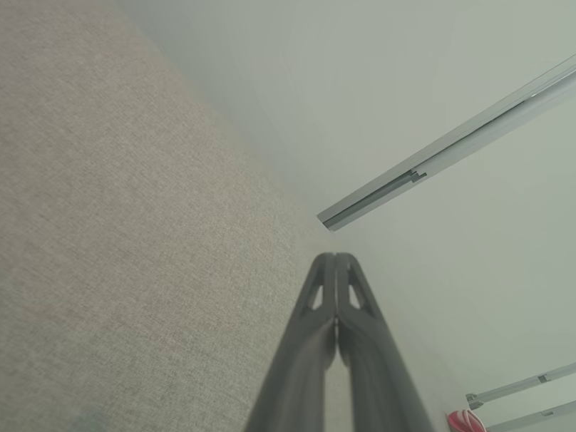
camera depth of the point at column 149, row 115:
29.8 cm
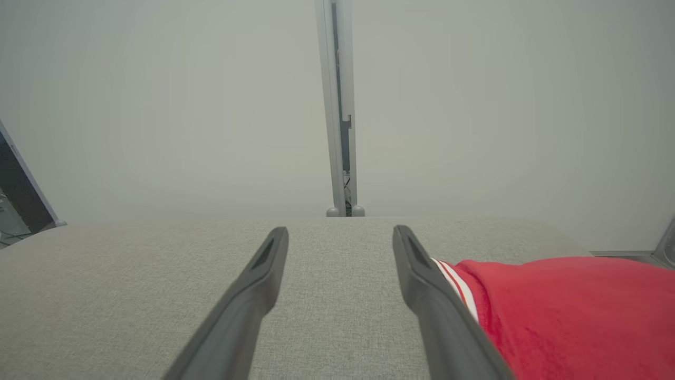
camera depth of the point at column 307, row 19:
58.8 cm
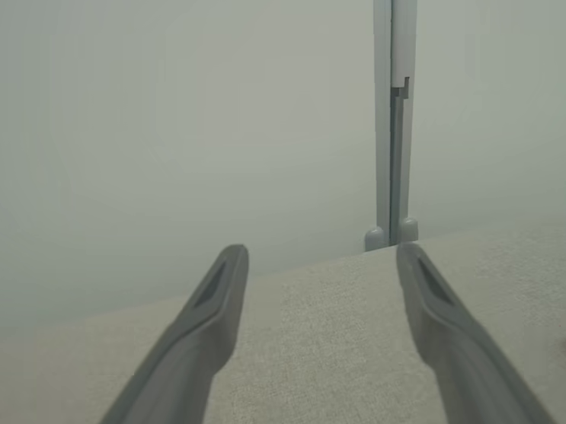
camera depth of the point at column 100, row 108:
52.1 cm
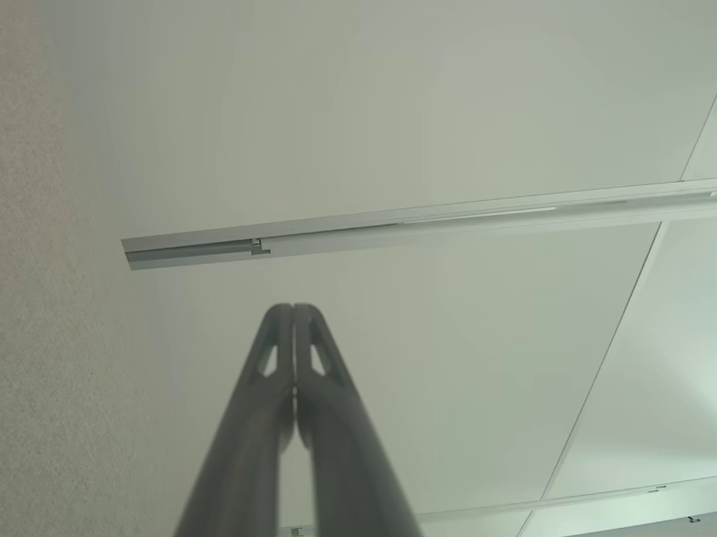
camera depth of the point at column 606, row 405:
116.9 cm
